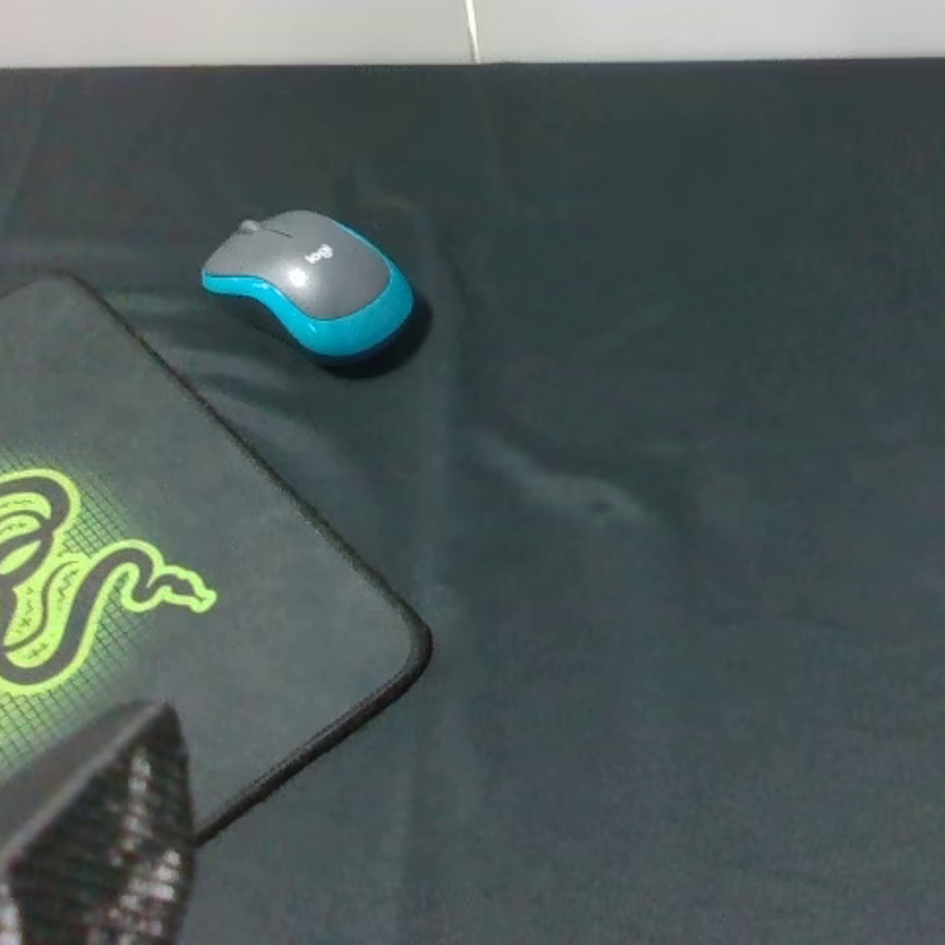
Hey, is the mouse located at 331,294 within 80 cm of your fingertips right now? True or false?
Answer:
true
